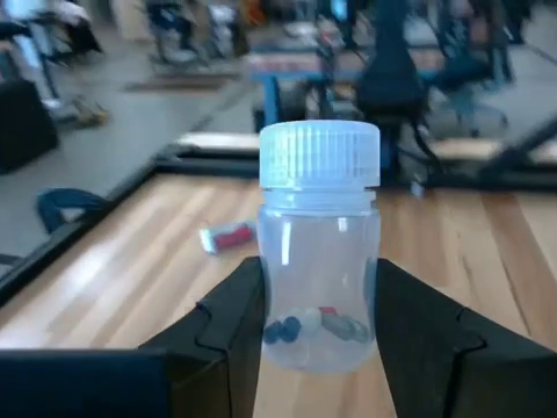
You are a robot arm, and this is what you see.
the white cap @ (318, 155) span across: 1.6 cm
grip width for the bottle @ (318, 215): 3.1 cm
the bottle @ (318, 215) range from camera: 9.2 cm
